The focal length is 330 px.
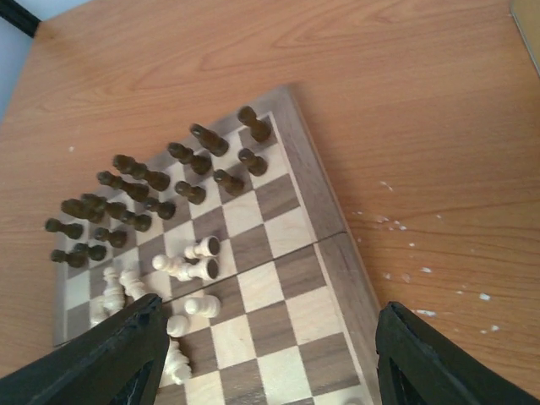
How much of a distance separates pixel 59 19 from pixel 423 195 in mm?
677

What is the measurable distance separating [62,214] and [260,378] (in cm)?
29.4

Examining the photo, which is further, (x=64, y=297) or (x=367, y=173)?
(x=64, y=297)

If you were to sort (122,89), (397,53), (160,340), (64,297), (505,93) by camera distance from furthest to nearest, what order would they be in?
(122,89) > (64,297) > (397,53) > (505,93) > (160,340)

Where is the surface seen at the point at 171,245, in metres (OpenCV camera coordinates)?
(-0.083, 0.036, 0.279)

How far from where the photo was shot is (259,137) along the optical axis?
269 millimetres

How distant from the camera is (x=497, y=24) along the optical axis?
0.245m

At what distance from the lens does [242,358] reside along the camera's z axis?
0.223 metres

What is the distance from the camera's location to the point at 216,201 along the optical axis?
0.273 metres

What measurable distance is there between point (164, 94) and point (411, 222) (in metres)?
0.307

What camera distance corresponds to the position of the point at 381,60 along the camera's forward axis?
0.911ft

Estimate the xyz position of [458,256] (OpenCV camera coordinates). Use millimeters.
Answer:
(120, 35, 210)

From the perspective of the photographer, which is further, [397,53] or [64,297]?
[64,297]

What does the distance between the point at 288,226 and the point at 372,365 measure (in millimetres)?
102

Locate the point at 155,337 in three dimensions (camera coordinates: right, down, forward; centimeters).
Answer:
(-3.0, 3.5, 8.6)

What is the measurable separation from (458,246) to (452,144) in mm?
73

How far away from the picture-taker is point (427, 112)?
0.247 metres

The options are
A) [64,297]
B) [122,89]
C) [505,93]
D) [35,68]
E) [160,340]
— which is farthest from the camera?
[35,68]

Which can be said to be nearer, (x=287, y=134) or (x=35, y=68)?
(x=287, y=134)

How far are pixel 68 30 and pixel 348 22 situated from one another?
19.73 inches

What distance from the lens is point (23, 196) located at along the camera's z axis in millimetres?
450

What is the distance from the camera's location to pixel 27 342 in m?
0.355

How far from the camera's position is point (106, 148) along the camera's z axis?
1.318 feet
